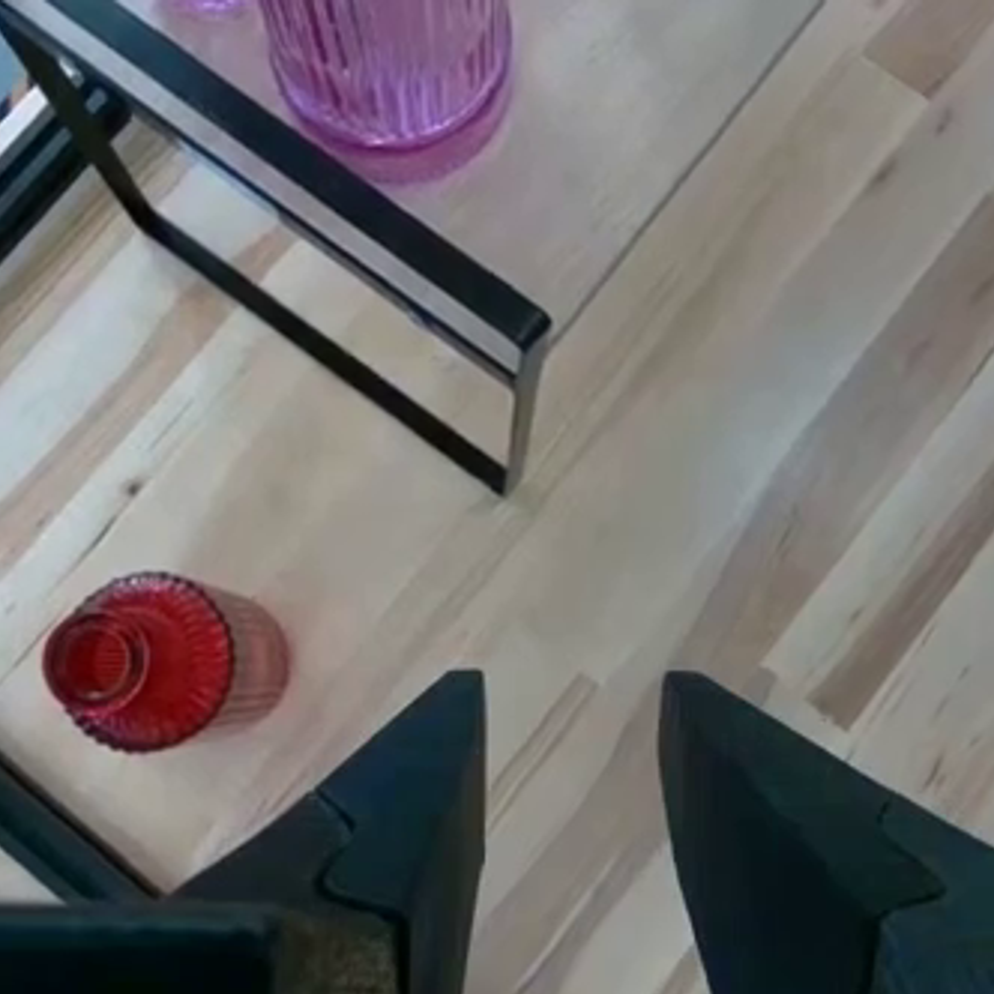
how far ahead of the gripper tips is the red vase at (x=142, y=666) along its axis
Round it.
16 cm

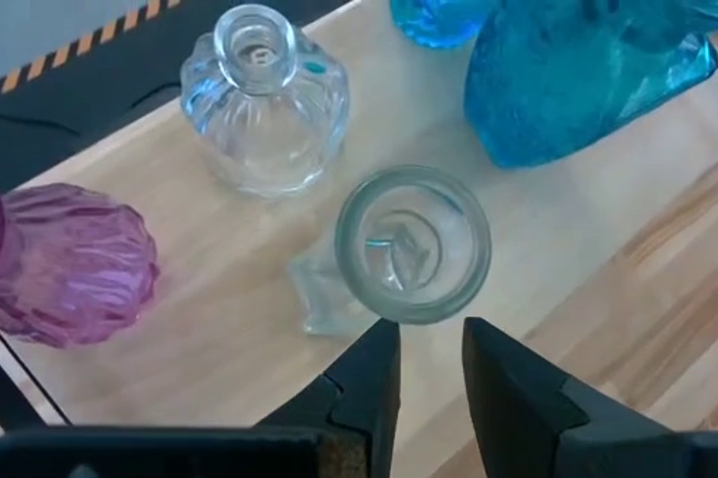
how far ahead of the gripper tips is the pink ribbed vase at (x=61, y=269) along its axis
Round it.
4 cm

